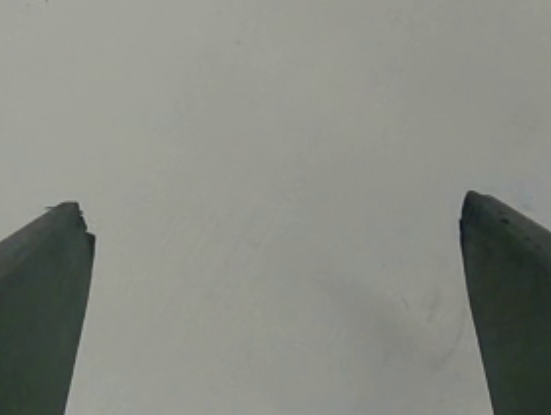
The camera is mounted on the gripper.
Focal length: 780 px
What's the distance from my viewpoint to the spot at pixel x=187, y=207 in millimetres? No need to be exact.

437

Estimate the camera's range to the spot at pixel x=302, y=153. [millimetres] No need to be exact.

427

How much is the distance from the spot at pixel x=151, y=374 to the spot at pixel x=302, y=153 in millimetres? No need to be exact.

143

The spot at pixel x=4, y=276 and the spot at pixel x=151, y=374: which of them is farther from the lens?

spot at pixel x=151, y=374

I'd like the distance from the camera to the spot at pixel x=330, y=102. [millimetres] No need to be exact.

429

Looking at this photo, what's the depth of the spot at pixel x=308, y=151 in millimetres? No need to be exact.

426

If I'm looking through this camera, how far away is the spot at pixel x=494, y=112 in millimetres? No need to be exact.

408

